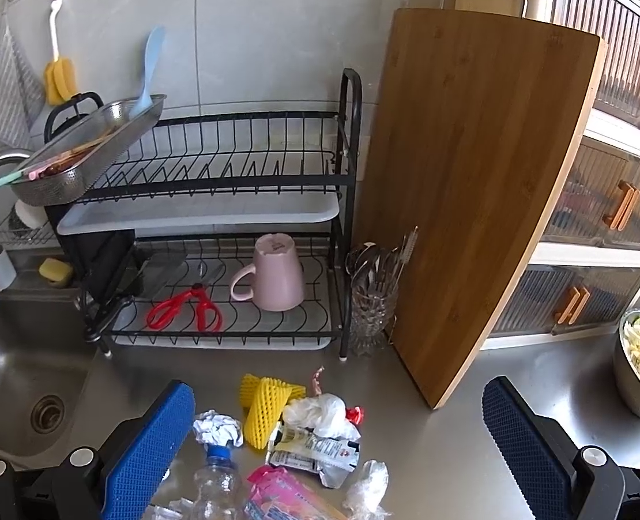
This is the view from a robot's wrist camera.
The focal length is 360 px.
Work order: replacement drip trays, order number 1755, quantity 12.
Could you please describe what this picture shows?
A two-armed gripper faces a kitchen counter with a black two-tier dish rack, a large board leaning upright, a sink at the left and a small pile of litter in front.
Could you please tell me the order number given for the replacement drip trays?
The order number is 1755.
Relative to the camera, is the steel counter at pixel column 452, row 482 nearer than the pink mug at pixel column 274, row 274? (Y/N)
Y
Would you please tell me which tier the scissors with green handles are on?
The handles are red; lower tier.
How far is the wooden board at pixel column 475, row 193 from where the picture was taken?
0.350 m
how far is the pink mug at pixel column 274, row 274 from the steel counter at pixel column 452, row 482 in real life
0.393 m
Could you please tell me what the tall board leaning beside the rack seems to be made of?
It seems to be made of wood.
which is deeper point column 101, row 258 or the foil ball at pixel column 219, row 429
point column 101, row 258
